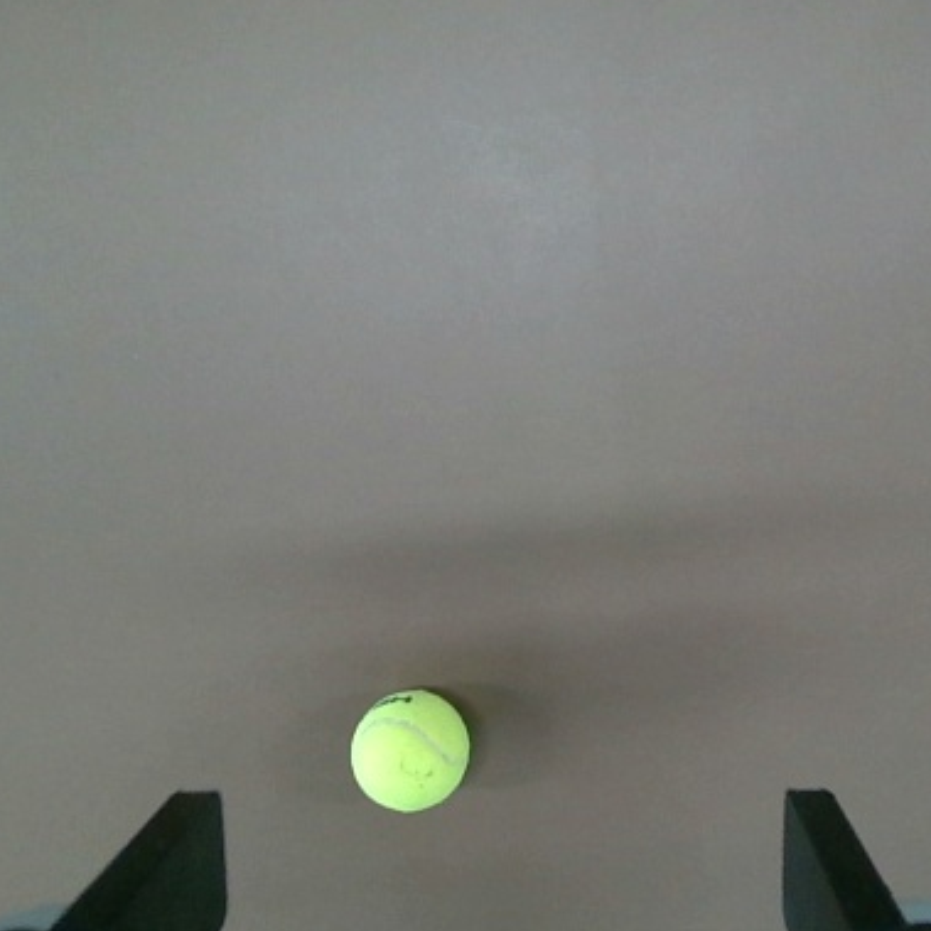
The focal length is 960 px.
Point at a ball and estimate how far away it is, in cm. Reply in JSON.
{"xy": [406, 750], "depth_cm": 56.0}
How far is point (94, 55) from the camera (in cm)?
54.1
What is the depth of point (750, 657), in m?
0.603
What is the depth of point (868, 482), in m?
0.585
